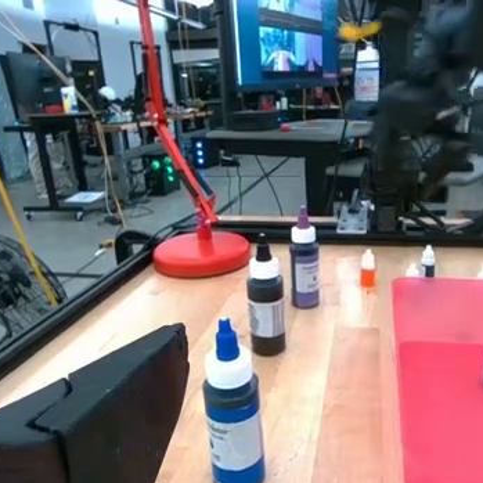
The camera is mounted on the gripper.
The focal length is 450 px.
Does dragging the red plastic tray seen at (476, 456) leftward take it away from the middle of the image? -> No.
If tape were laid horizontally from the left edge of the picture, which would it reach using less tape, the blue bottle seen at (231, 395) or the purple-topped bottle seen at (305, 248)? -> The blue bottle.
If a scanner swept across the photo starting from its left edge, which would it reach first, the purple-topped bottle seen at (305, 248) or the blue bottle seen at (231, 395)? -> The blue bottle.
Pulled directly away from the camera, would the blue bottle seen at (231, 395) lead the way ahead of the purple-topped bottle seen at (305, 248)? -> No.
If the photo were a map with north at the top, would the purple-topped bottle seen at (305, 248) be south of the blue bottle seen at (231, 395)? -> No.
